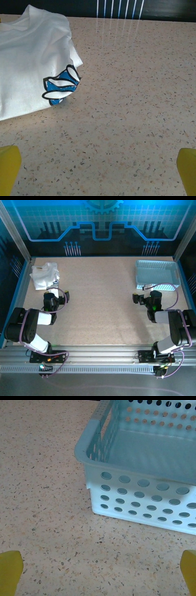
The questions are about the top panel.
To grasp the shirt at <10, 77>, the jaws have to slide left.
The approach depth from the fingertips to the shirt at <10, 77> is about 0.095 m.
